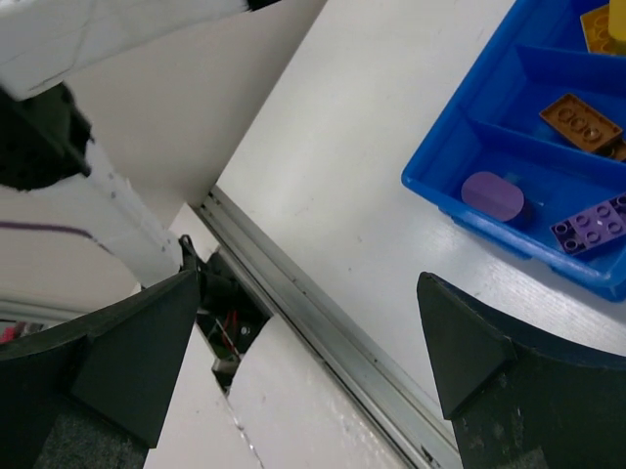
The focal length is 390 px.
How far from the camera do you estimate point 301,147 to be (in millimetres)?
634

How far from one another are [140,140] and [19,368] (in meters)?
0.739

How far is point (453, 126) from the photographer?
37.2 cm

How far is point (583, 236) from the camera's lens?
31.2 cm

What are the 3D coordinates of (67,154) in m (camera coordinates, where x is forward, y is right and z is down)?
(0.315, -0.210, -0.064)

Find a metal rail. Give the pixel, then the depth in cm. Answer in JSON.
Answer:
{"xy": [323, 322], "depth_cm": 49.0}

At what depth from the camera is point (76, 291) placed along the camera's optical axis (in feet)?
2.510

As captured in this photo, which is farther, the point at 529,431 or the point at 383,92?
the point at 383,92

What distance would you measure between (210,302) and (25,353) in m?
0.505

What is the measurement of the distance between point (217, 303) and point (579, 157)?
0.476 meters

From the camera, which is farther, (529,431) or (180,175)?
(180,175)

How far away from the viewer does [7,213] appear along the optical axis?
2.130 ft

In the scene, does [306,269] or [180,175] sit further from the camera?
[180,175]

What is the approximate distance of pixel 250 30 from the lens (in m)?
0.736

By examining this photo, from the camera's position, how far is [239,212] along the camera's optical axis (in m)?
0.695

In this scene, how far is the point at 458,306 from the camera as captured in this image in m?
0.107

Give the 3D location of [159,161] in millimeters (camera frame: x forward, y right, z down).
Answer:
(751, -317, -138)

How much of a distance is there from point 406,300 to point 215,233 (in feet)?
1.385
